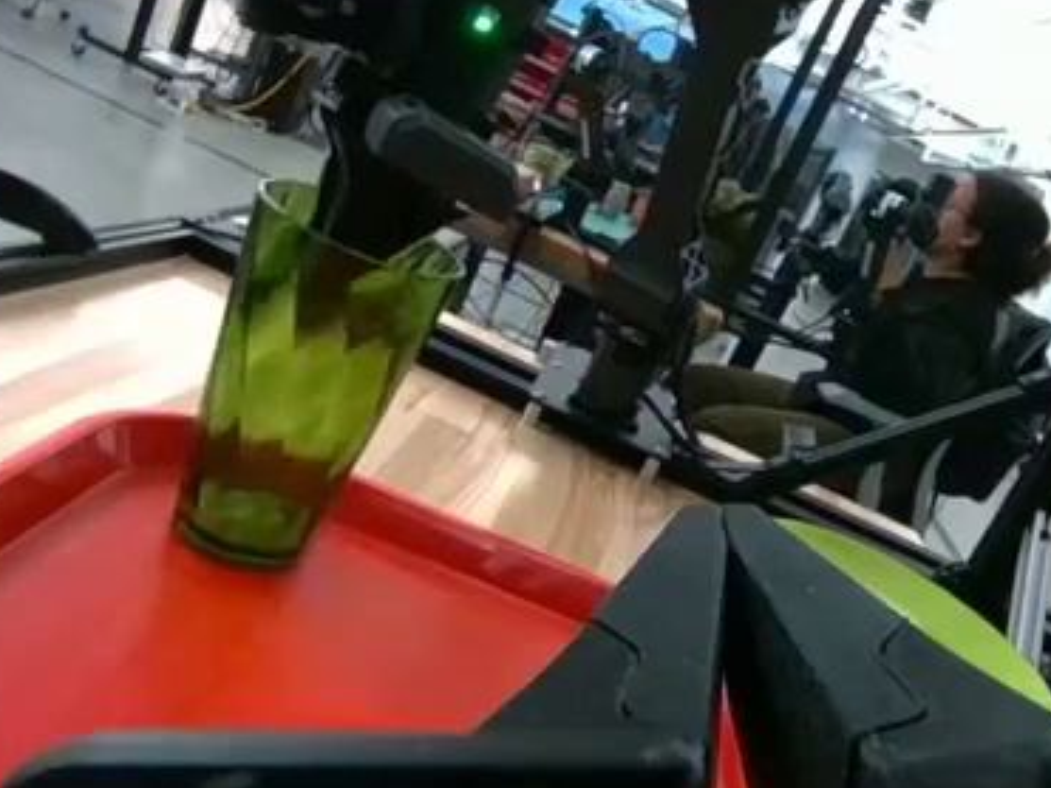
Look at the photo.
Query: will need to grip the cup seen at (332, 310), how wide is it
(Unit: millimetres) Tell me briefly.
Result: Width-wise, the cup seen at (332, 310) comes in at 70 millimetres.
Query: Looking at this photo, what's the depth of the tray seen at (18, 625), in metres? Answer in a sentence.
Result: From the lens, the tray seen at (18, 625) is about 0.321 metres away.
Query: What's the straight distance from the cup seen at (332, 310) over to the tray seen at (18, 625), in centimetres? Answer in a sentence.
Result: A straight line from the cup seen at (332, 310) to the tray seen at (18, 625) would be 15.7 centimetres long.
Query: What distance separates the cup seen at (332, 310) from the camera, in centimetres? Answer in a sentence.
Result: The cup seen at (332, 310) appears at a camera distance of 36.4 centimetres.
